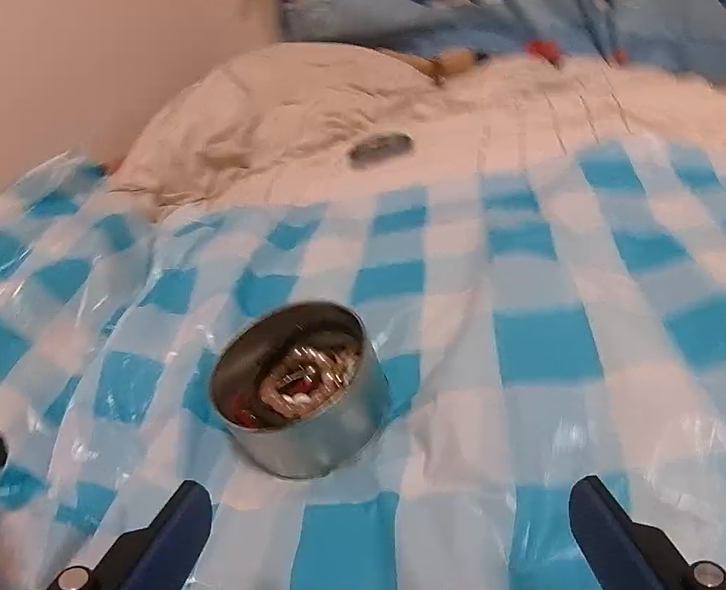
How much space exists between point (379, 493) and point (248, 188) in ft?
2.012

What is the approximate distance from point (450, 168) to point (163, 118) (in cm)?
61.4

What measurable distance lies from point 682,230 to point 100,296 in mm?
558

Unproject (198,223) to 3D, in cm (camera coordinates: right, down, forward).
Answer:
(-17.9, -8.1, 45.6)

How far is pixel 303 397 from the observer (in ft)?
0.786

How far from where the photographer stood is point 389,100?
840 mm

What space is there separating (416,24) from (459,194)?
0.695 meters

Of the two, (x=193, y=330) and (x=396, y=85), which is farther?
(x=396, y=85)

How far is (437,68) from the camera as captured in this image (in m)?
0.881

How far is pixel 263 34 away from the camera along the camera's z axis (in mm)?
1032

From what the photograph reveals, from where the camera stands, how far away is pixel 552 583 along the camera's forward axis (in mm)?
134

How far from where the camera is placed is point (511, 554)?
0.495ft

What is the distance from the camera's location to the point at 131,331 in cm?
33.7

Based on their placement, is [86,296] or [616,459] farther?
[86,296]

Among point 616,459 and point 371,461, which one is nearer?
point 616,459

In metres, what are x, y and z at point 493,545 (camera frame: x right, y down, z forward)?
(0.053, 0.102, 0.155)

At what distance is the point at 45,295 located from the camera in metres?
0.378
